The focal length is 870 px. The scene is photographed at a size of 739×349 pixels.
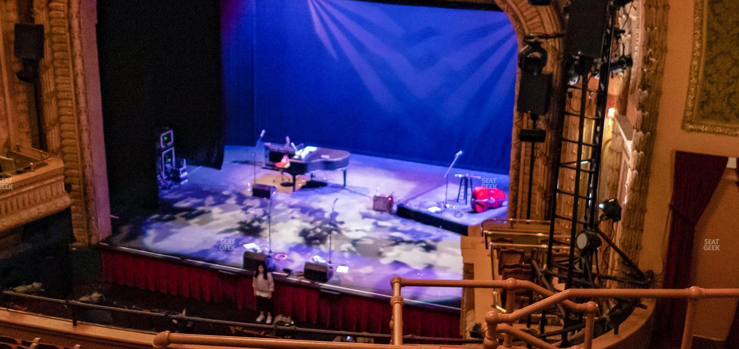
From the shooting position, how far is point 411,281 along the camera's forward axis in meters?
4.68

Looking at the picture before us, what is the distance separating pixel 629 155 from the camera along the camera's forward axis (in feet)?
25.7

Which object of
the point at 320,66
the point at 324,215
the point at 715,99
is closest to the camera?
the point at 715,99

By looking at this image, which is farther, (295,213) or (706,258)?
(295,213)

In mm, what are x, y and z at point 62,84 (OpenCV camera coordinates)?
(-4650, -1356, 13172)

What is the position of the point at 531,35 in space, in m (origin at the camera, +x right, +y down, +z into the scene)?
(1.90, -1.63, 10.37)

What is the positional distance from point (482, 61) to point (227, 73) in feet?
15.5

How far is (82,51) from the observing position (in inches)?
518

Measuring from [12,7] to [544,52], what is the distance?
8.14m

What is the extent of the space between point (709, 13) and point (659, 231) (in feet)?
6.24

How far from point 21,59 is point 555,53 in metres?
7.84

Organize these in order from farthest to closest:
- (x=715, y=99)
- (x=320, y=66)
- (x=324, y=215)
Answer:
(x=320, y=66), (x=324, y=215), (x=715, y=99)

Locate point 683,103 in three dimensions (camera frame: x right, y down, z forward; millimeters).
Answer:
(2617, -587, 7369)

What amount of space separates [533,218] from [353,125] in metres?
6.64

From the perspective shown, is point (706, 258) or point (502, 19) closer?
point (706, 258)

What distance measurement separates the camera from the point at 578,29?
6914mm

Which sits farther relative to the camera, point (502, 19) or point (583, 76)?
point (502, 19)

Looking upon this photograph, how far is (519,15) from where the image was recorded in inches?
425

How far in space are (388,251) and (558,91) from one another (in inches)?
141

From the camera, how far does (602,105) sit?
7.22m

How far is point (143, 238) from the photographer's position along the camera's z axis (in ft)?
44.3

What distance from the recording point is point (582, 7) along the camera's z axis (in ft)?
22.6

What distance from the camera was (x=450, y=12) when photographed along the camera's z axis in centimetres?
1552
